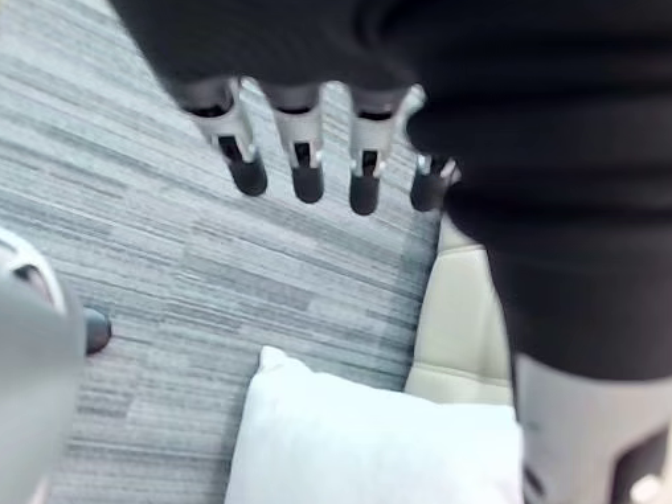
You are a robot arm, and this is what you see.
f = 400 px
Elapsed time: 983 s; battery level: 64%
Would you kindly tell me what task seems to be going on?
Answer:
The robot may be getting ready to handle the white cushion, though no grasp is visible yet.
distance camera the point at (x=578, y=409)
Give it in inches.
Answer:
2.4 inches.
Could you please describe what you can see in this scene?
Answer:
A dark robotic hand with grey finger segments reaches in from the top of the view, above a grey surface with a streaky pattern. Below it are a soft white object that looks like a cushion and a cream-coloured padded surface. Part of another pale, rounded object shows at the left edge.
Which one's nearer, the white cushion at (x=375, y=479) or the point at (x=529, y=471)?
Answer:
The point at (x=529, y=471).
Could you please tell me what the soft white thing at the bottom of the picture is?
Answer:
It looks like a cushion or pillow.
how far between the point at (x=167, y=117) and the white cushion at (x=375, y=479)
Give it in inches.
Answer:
21.7 inches.
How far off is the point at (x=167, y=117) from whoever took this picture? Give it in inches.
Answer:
23.6 inches.
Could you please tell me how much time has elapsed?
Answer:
983 s
